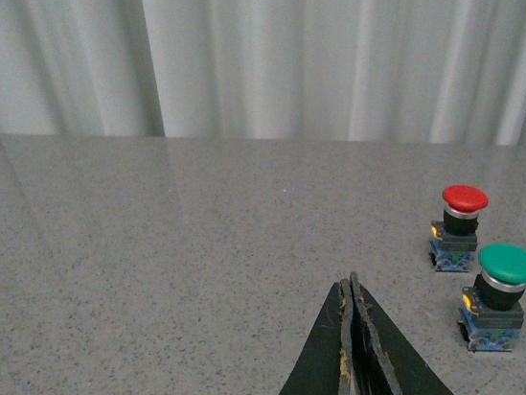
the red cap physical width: 0.04 metres.
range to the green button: 0.25 metres.
